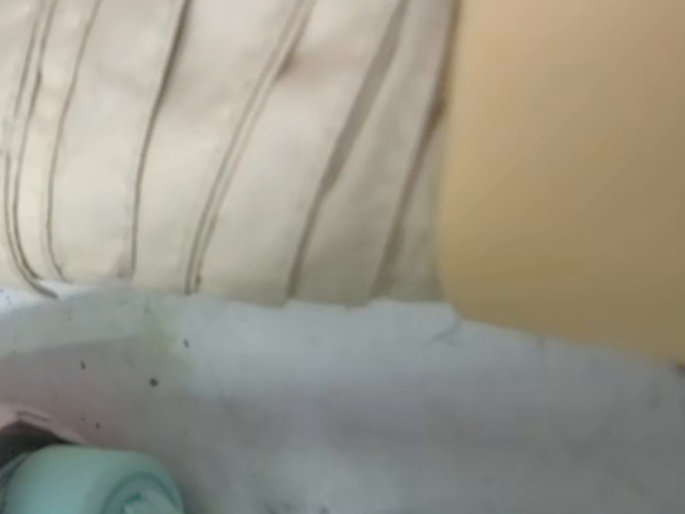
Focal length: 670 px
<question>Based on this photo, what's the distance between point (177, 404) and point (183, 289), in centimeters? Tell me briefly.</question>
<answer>It comes to 4.5 cm.</answer>
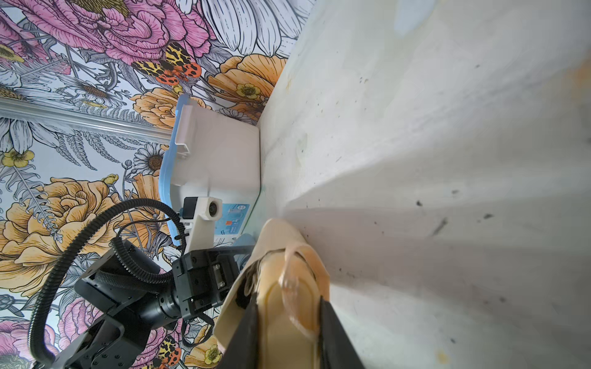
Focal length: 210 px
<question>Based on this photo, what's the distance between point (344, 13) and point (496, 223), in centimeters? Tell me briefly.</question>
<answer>It comes to 22.2 cm.</answer>
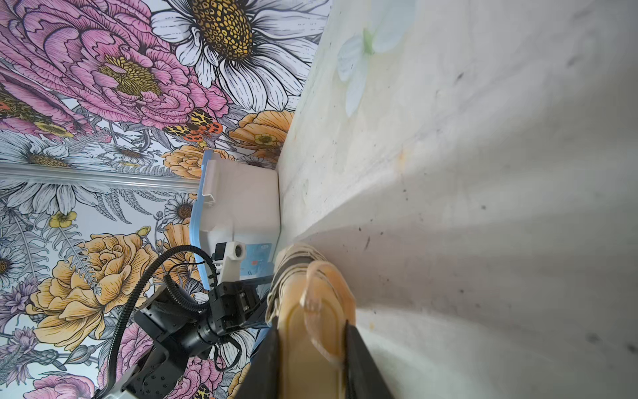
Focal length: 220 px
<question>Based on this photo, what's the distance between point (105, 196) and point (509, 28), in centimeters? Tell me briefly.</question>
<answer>It comes to 105.8 cm.</answer>
